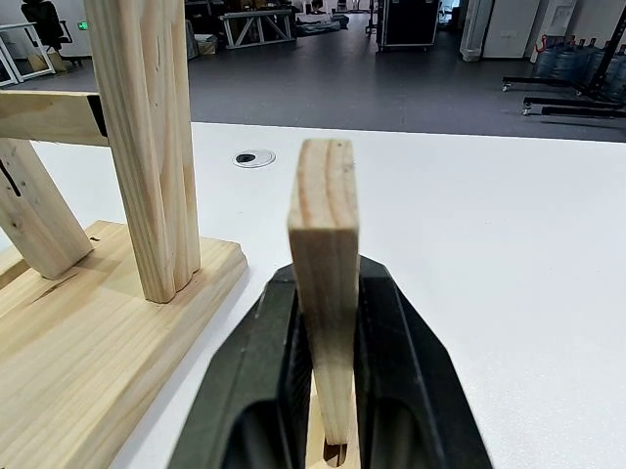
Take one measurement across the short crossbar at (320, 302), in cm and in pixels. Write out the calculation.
True span: about 1.3 cm
Opposite edges: (300, 303), (357, 302)
Span in the image = sqrt((357 - 300)^2 + (303 - 302)^2) = 57 px
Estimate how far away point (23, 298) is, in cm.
20.8
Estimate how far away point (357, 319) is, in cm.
6.7
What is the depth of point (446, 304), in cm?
22.6
